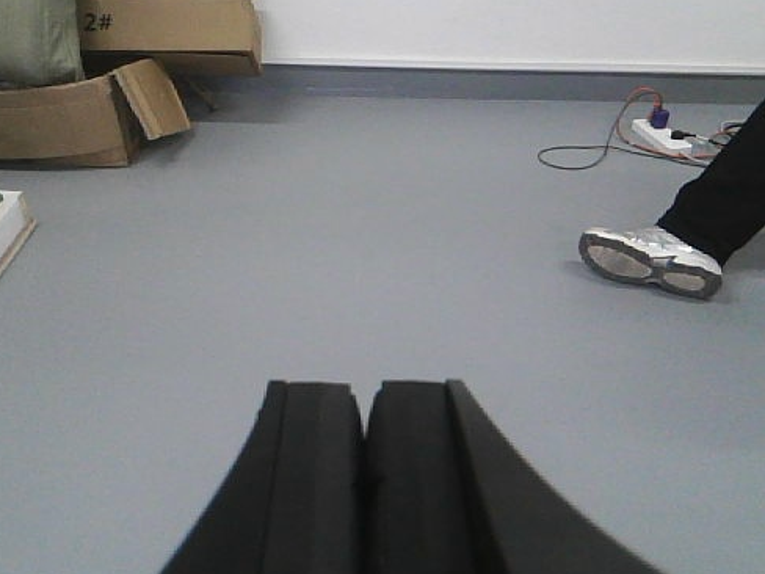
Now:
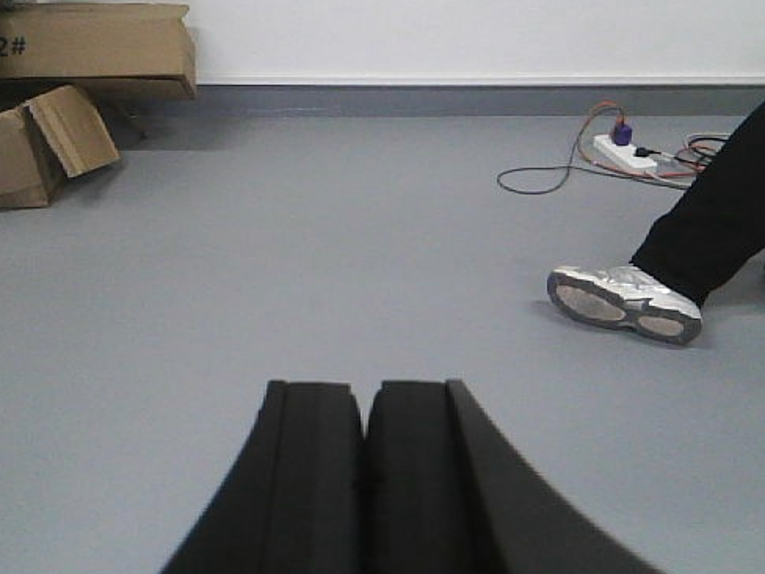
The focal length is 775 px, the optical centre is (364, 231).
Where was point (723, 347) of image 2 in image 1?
[742, 302]
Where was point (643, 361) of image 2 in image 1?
[666, 313]
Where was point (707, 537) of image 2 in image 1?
[715, 455]
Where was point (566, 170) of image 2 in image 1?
[604, 149]
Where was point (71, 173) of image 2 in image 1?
[150, 136]
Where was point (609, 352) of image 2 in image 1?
[635, 304]
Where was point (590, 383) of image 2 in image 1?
[615, 328]
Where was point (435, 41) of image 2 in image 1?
[483, 27]
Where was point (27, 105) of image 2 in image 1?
[113, 74]
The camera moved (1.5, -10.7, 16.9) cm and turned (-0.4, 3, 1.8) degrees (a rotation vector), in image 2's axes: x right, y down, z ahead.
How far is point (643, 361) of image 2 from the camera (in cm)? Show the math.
In image 1: (666, 313)
Lens distortion: small
With the camera's turn undone = (666, 313) rotated by (0.4, -3, -1.8) degrees = (622, 297)
Parallax in y = 297 - 361 = -64 px
Pixels from centre = 297 - 231 = 66 px
Depth = (focal length * move down - pixels from centre * move ahead) / parallax = (775 * (-10.7) - 66 * 16.9) / (-64) = (-8292.5 - 1115.4) / (-64) = -9407.9 / (-64) = 147.0 cm
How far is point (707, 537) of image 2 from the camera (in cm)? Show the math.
In image 1: (715, 455)
Lens distortion: small
With the camera's turn undone = (715, 455) rotated by (0.4, -3, -1.8) degrees = (673, 434)
Parallax in y = 434 - 537 = -103 px
Pixels from centre = 434 - 231 = 203 px
Depth = (focal length * move down - pixels from centre * move ahead) / parallax = (775 * (-10.7) - 203 * 16.9) / (-103) = (-8292.5 - 3430.7) / (-103) = -11723.2 / (-103) = 113.8 cm
